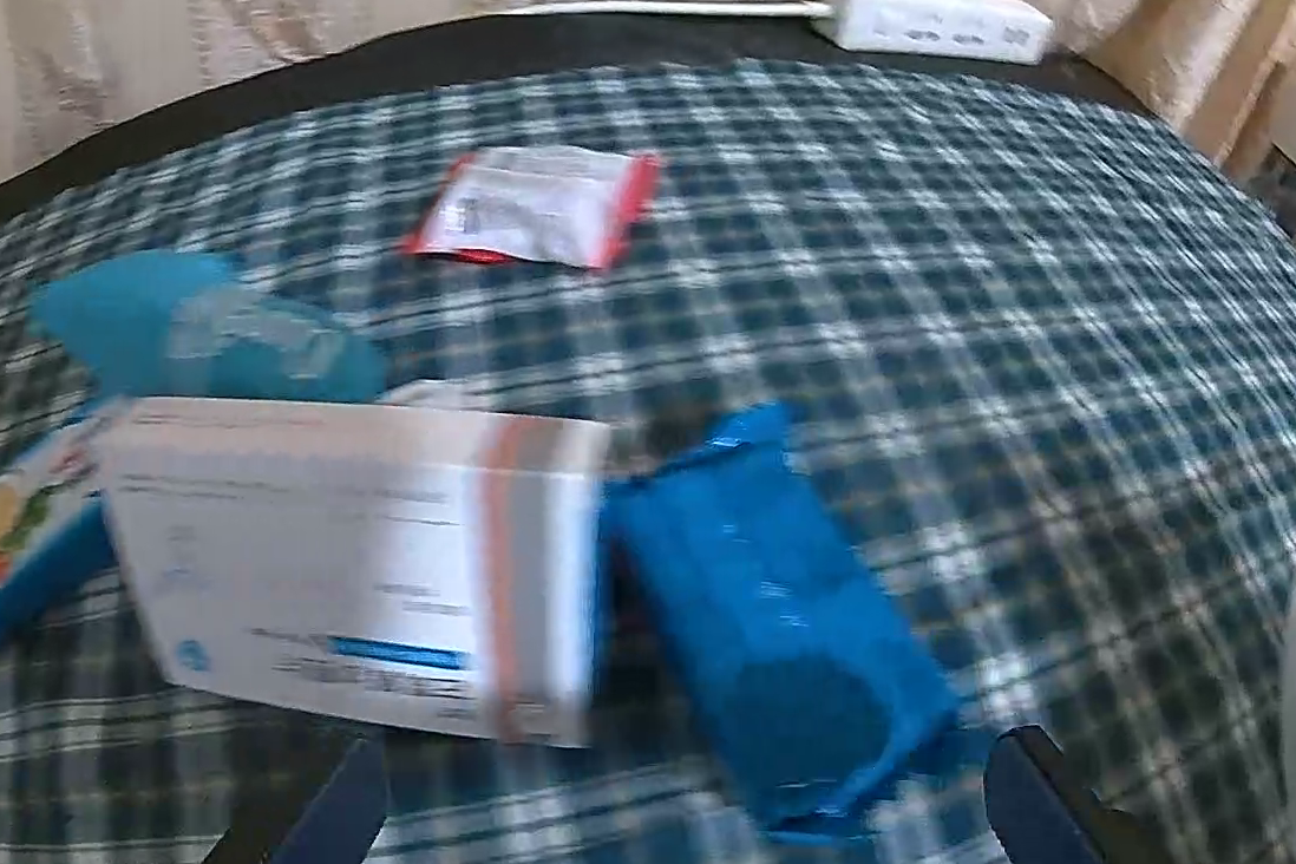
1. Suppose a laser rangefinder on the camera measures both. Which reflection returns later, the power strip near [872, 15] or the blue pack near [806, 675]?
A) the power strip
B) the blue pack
A)
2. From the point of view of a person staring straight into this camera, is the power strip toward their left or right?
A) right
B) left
B)
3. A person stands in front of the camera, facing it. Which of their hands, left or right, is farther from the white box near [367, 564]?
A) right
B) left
B)
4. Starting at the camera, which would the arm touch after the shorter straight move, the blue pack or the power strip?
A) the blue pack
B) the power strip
A)
